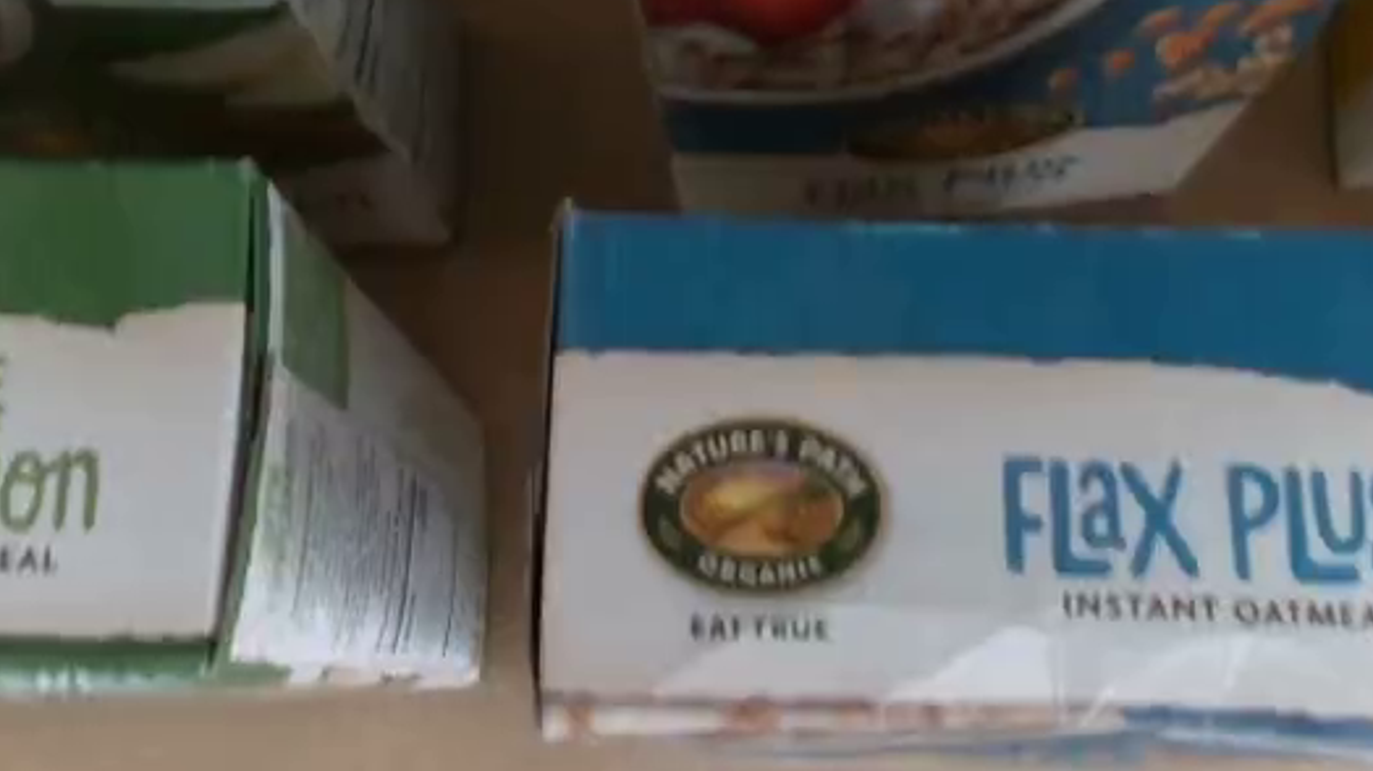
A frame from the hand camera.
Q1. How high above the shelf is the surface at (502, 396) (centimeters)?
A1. It's 0.0 centimeters up.

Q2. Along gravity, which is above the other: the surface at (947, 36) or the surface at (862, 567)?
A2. It's the surface at (862, 567).

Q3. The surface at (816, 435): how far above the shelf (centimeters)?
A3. It's 20.5 centimeters up.

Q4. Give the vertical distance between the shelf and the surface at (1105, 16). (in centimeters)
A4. It's 13.3 centimeters up.

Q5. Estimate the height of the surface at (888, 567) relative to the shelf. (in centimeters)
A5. Its height is 20.7 centimeters.

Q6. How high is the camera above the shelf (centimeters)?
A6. It's 39.6 centimeters up.

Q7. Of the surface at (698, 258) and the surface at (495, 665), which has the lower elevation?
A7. The surface at (495, 665) is lower.

